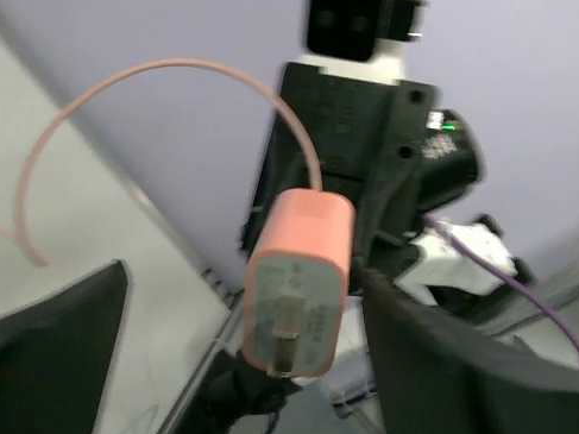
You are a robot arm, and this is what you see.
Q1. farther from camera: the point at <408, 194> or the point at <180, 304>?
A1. the point at <180, 304>

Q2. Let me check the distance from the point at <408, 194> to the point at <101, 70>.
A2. 0.758m

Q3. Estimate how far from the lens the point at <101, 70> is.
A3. 0.823m

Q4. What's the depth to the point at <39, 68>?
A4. 0.832m

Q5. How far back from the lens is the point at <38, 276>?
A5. 0.543m

